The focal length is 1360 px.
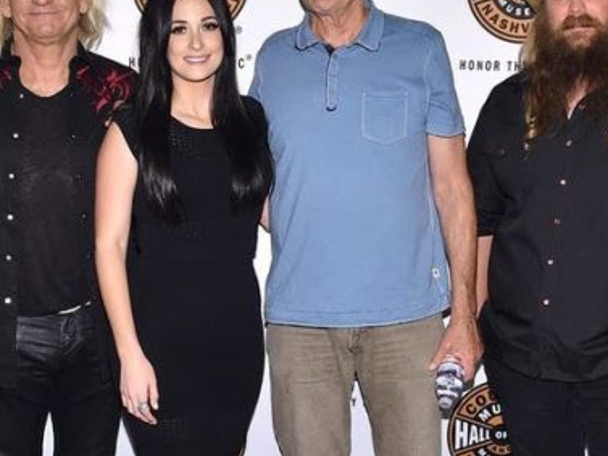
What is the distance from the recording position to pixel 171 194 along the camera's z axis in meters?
3.29

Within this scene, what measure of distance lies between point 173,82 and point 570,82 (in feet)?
3.20

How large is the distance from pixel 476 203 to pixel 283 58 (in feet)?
2.10

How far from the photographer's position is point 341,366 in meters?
3.60

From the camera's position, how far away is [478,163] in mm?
3616

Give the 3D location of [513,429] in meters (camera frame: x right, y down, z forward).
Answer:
(0.55, 0.52, 3.49)

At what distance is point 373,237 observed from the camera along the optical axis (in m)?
3.50

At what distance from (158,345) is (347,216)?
23.0 inches

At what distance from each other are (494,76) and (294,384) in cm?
115

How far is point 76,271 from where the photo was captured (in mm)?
3542

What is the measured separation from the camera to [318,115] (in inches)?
138

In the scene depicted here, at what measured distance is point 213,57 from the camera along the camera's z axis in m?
3.35

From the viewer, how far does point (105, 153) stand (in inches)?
130

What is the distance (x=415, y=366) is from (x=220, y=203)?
68 centimetres

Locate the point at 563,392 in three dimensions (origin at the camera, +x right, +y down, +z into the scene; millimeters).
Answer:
(655, 414, 3388)

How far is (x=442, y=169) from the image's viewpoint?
3580 mm

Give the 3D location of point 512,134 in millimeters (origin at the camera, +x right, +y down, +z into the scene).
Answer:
(531, -237, 3476)

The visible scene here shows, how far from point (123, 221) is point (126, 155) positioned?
158 millimetres
